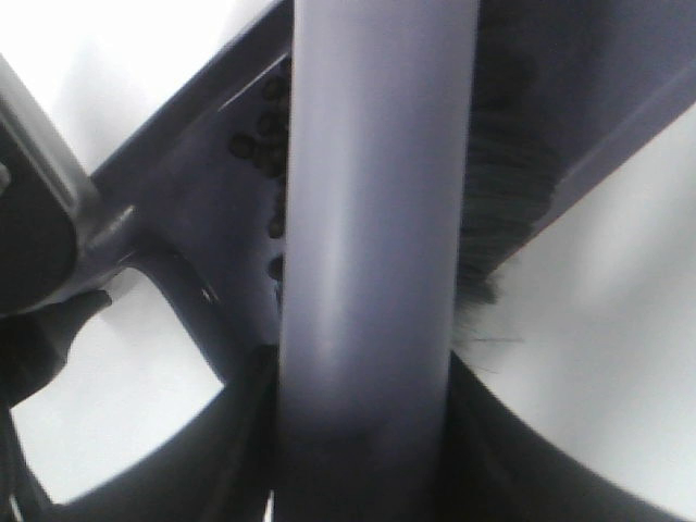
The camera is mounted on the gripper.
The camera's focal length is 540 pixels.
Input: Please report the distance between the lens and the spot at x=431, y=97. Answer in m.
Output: 0.086 m
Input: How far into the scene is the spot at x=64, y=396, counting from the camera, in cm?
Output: 24.8 cm
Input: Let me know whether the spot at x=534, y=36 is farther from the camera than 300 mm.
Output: no
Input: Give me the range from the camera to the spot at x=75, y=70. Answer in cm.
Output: 22.1 cm
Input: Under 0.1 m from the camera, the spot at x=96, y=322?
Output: no
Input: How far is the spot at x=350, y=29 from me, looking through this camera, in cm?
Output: 8.5 cm
